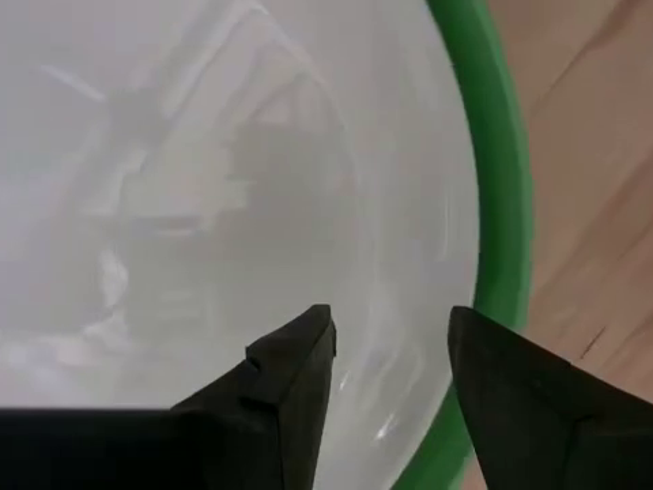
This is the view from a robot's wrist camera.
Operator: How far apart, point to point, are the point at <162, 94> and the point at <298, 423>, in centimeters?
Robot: ~10.1 cm.
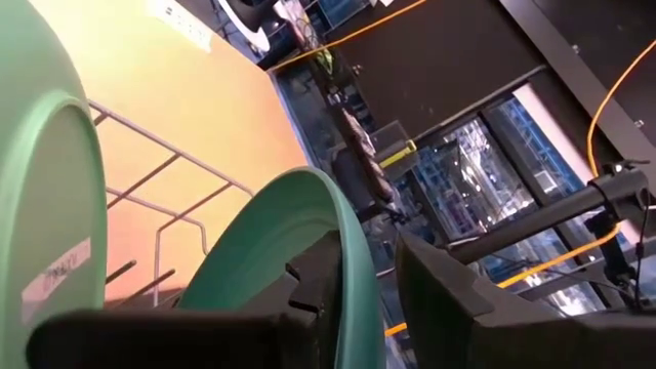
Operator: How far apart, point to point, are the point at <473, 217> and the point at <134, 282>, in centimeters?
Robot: ~310.1 cm.
